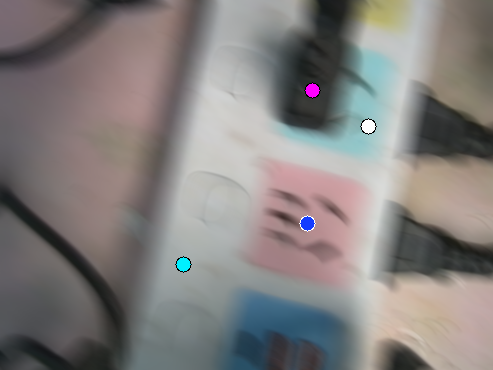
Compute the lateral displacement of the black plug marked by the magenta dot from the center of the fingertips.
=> right by 1.8 centimetres
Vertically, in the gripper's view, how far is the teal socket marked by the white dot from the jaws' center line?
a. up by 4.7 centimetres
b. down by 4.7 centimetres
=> a
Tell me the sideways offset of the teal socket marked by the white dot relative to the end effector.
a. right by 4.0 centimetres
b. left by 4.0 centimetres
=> a
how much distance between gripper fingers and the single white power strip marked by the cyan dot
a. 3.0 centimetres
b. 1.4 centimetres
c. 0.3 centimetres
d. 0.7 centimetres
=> a
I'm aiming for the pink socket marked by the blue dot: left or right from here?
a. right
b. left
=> a
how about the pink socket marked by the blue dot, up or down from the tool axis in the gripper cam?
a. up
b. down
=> a
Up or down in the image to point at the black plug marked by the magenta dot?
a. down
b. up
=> b
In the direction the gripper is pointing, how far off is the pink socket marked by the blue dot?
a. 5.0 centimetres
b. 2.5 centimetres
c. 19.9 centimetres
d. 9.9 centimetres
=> b
